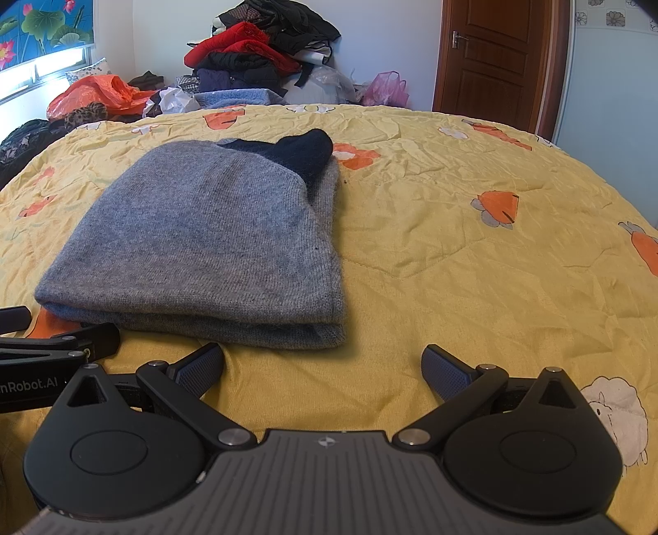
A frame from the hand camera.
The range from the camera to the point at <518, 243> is 22.6 centimetres.
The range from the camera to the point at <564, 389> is 6.6 centimetres.
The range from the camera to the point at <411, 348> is 15.2 centimetres.
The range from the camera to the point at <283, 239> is 17.6 centimetres.
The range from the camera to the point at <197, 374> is 10.3 centimetres.
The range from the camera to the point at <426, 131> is 48.5 centimetres.
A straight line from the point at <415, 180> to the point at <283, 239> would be 20.1 centimetres long.
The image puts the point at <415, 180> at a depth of 31.3 centimetres.
